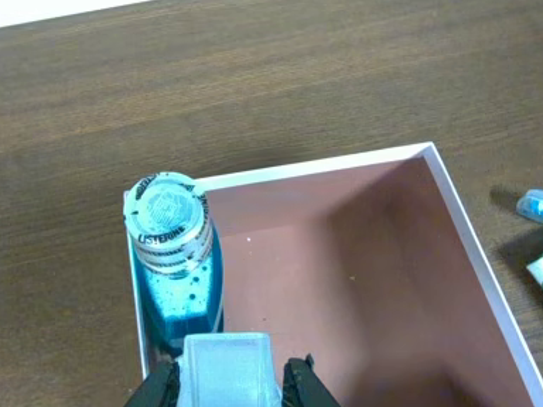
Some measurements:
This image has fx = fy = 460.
Operator: What's the camera depth reading for point (265, 249)?
Robot: 35.0 cm
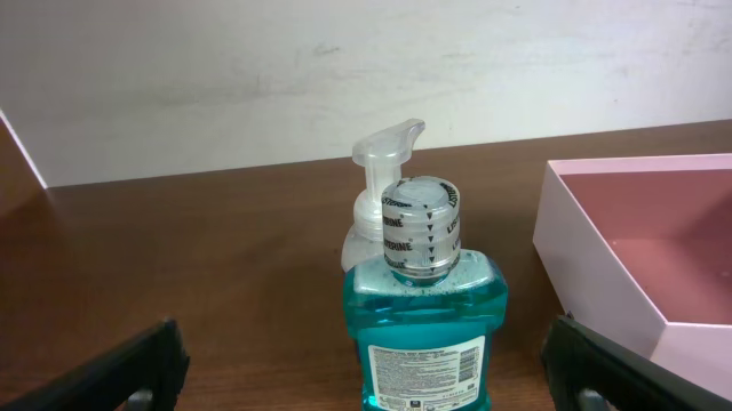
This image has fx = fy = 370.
Operator: What's the camera depth reading for point (114, 31)?
Robot: 52.3 cm
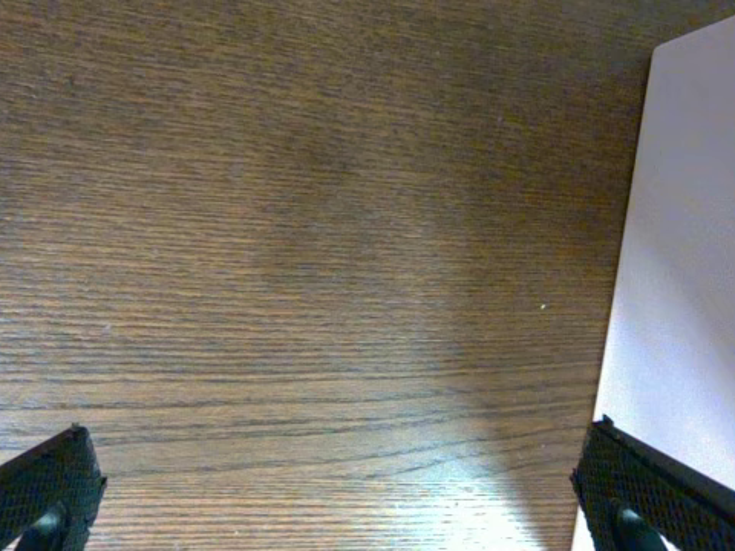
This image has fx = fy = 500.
Operator: What's the camera depth reading for point (247, 329)?
Robot: 14.6 cm
